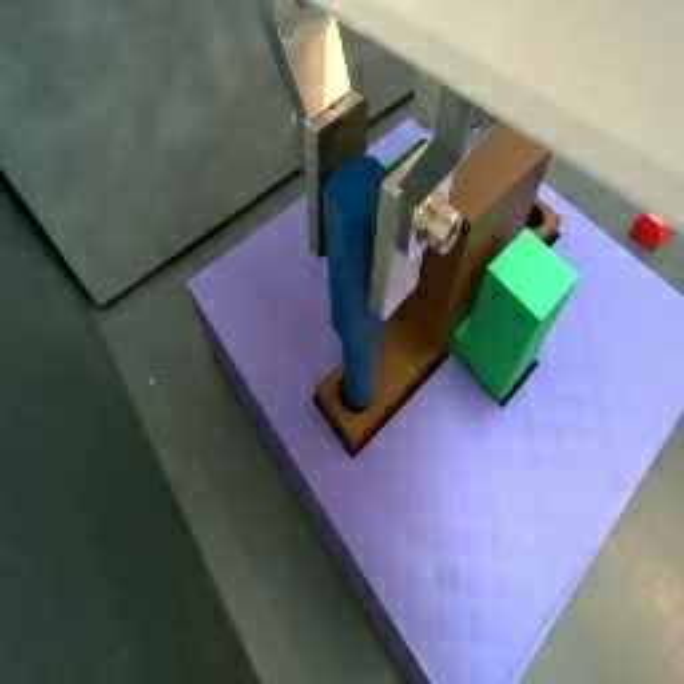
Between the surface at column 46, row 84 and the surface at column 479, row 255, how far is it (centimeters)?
30.0 cm
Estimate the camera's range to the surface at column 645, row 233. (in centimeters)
33.6 cm
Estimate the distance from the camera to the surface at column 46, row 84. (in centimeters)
28.6 cm
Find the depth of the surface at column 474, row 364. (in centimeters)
22.6 cm
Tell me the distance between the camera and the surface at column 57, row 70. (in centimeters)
28.7 cm
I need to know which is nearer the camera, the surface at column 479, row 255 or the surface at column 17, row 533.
the surface at column 17, row 533
